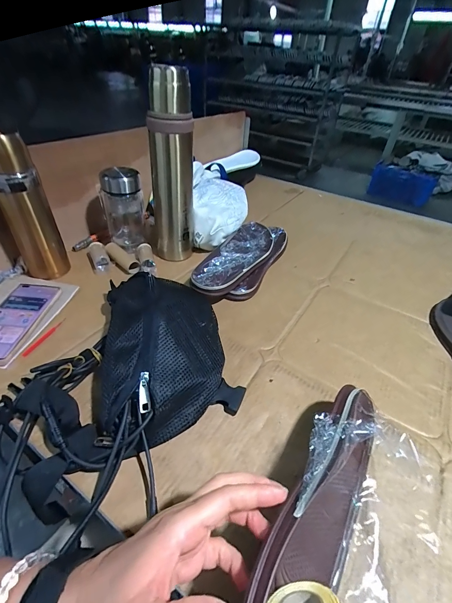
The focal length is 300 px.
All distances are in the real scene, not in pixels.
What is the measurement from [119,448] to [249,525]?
0.506ft

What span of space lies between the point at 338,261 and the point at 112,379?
0.542 m

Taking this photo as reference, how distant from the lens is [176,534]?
0.630 ft

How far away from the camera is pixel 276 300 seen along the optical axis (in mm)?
557

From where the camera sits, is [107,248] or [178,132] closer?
[178,132]

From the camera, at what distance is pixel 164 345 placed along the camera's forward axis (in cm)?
35.9

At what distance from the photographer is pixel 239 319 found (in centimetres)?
51.7

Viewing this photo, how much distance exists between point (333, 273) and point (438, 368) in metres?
0.264

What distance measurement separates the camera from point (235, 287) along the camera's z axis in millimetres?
541

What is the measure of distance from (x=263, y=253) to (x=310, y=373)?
271mm

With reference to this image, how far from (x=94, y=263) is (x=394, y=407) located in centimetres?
56.3

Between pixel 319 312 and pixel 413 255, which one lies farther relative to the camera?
pixel 413 255

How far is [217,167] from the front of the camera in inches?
31.98

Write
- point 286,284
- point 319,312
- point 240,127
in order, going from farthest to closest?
point 240,127 > point 286,284 > point 319,312

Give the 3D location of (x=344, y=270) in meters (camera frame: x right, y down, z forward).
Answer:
(0.258, -0.068, 0.644)

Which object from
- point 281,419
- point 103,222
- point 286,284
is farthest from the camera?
point 103,222

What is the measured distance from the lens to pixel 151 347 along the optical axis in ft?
1.164

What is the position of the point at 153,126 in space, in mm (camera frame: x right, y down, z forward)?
(-120, -291, 491)

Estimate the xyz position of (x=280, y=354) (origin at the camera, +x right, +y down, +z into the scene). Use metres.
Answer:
(0.084, 0.082, 0.456)

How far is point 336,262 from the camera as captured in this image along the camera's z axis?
2.204 ft

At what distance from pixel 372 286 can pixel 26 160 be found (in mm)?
647

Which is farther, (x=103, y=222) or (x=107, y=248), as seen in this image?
(x=103, y=222)

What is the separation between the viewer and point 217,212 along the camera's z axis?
0.637 metres
